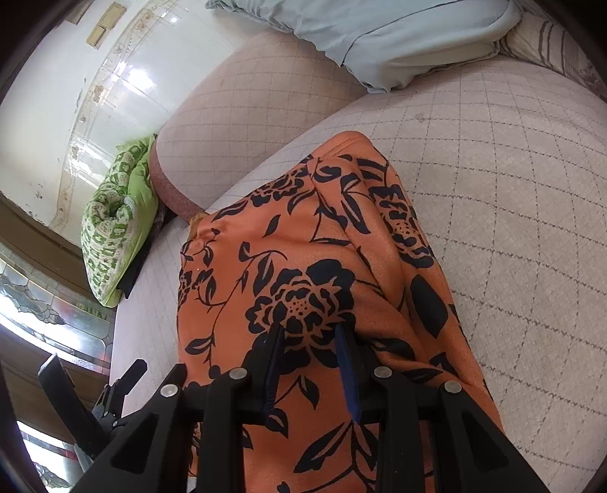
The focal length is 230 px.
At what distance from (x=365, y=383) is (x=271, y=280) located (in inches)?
3.43

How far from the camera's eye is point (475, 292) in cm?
10.9

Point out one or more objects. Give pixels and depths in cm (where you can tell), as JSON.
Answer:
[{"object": "garment", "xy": [304, 266], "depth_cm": 12.9}, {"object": "tiled wall", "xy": [76, 95]}]

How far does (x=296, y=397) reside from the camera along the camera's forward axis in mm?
100

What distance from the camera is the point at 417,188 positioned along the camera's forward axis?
16.3cm

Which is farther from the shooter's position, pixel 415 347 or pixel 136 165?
pixel 136 165

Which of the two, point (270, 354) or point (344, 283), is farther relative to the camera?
point (344, 283)

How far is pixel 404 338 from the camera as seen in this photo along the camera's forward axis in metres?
0.09

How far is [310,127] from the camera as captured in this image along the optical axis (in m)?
0.36

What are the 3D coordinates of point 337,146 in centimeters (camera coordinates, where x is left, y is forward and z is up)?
(-2.5, 17.6, 10.0)

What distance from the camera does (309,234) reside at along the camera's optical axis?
142 millimetres

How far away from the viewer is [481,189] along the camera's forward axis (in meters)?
0.12

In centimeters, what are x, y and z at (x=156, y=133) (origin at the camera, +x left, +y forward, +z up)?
(49.8, 56.0, 43.9)

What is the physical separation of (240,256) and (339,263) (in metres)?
0.09

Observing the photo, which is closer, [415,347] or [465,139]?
[415,347]

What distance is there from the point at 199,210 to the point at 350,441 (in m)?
0.53

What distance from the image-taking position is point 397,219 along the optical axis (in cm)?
13.1

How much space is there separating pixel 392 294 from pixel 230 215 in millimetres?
163
